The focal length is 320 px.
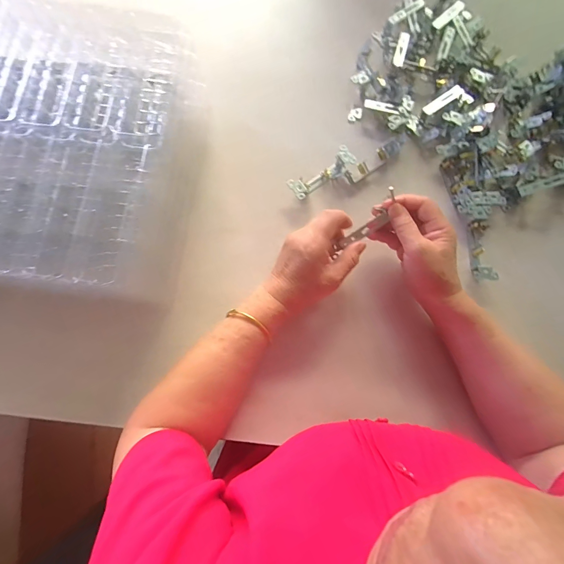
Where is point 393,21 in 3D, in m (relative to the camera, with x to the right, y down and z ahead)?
(0.179, -0.420, 0.512)

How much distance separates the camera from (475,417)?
1.278 ft

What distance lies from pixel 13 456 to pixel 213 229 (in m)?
0.696

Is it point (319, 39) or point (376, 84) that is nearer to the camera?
point (376, 84)

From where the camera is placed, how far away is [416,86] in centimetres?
51.9

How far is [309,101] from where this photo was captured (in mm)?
532

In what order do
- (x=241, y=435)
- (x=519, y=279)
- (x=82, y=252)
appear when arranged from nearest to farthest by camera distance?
(x=82, y=252)
(x=241, y=435)
(x=519, y=279)

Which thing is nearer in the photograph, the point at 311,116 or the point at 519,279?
the point at 519,279

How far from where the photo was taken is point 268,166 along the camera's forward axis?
19.77 inches

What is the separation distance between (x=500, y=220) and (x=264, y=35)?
50.1 centimetres

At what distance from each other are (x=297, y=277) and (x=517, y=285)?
0.327 m

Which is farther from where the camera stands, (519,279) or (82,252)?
(519,279)

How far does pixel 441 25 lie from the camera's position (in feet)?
1.669

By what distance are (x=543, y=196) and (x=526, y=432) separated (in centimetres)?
33.5

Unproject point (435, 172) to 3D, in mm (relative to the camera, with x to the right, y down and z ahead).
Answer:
(237, -169, 491)

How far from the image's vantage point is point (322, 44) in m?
0.552

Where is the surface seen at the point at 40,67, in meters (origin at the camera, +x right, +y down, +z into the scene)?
(-0.300, -0.267, 0.396)

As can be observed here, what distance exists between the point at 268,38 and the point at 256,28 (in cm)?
3.0

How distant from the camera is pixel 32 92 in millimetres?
384

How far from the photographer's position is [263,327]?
384mm

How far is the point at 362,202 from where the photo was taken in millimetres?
484

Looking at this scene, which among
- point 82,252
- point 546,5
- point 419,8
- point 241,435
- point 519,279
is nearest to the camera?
point 82,252

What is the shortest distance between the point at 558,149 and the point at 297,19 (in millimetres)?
486
